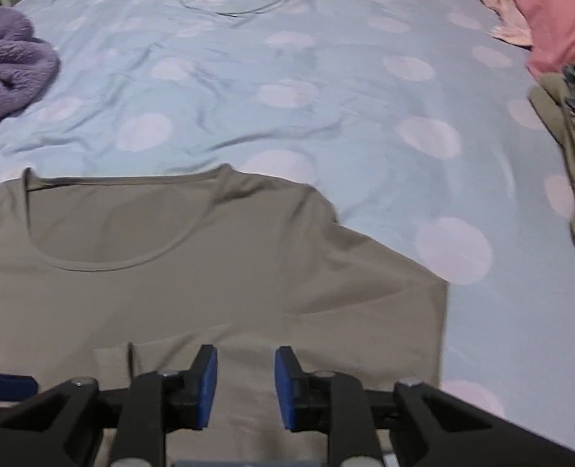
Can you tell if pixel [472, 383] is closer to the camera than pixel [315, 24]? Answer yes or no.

Yes.

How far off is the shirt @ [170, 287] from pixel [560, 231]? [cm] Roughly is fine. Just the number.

39

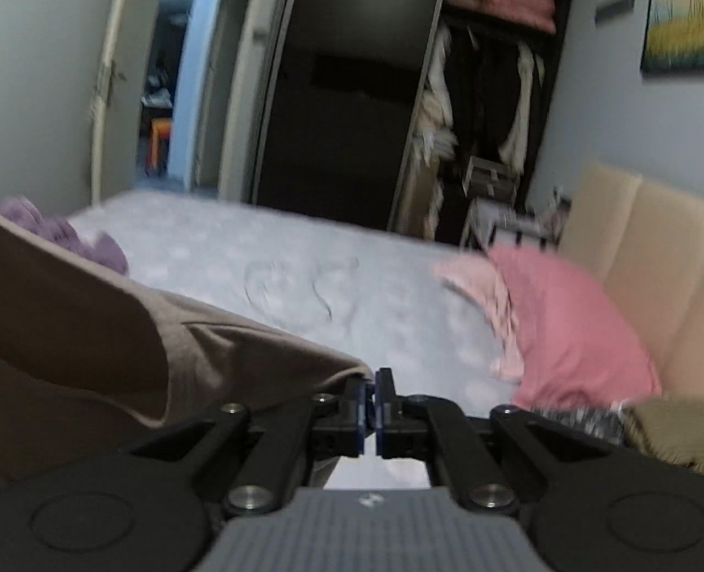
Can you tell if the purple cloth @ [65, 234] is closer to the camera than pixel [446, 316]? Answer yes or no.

Yes.

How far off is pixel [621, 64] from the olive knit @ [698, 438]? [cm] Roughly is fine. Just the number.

179

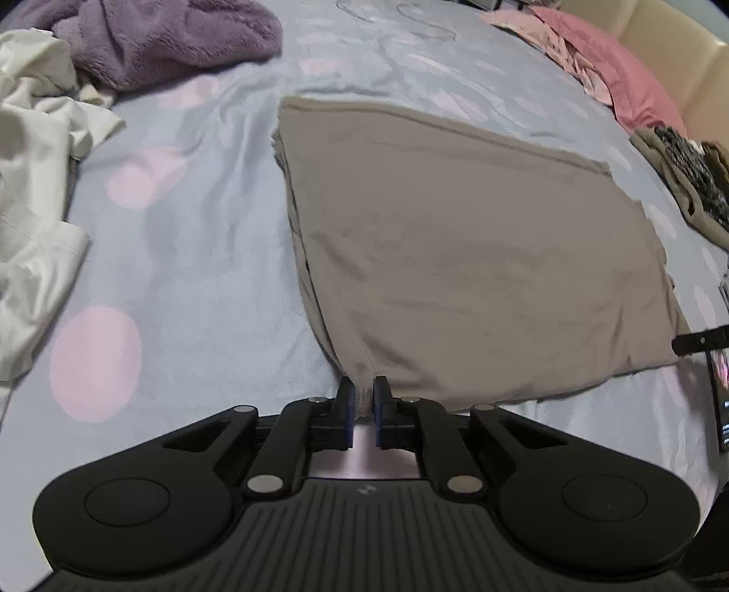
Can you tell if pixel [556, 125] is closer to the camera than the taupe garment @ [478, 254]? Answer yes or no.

No.

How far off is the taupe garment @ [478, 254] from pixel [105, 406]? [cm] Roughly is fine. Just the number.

25

